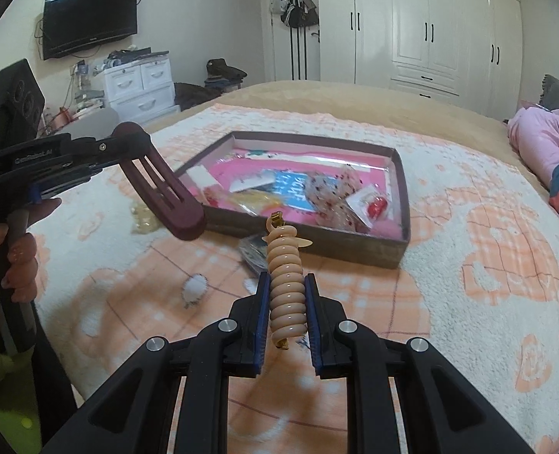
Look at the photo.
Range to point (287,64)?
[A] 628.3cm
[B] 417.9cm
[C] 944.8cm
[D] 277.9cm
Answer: D
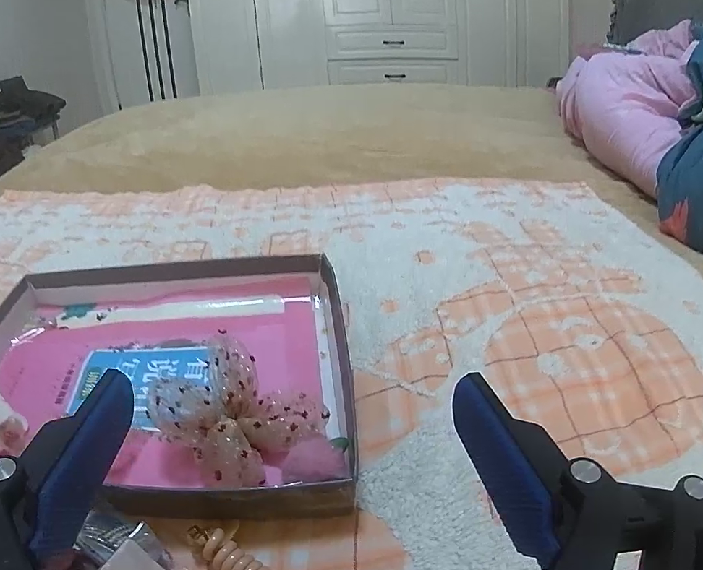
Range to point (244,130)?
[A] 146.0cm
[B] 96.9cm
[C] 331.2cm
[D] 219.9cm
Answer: B
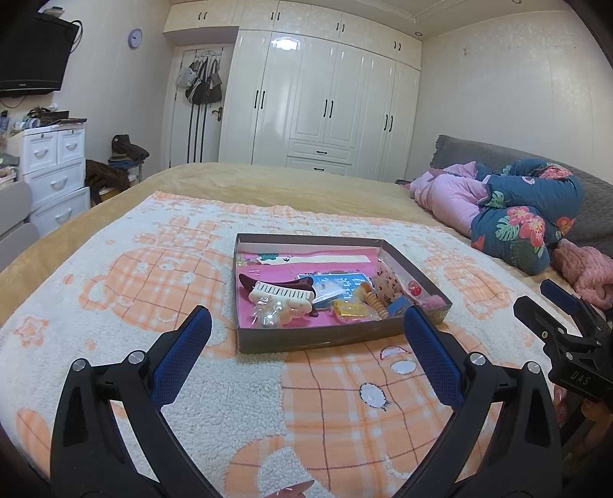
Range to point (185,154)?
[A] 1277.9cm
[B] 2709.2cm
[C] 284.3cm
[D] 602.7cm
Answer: C
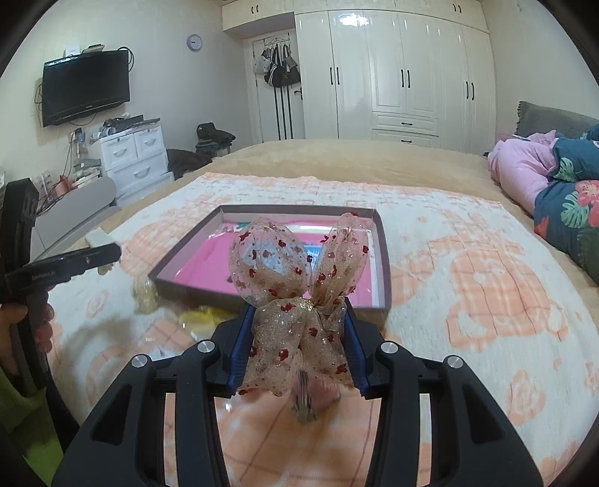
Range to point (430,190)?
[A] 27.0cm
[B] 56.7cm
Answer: B
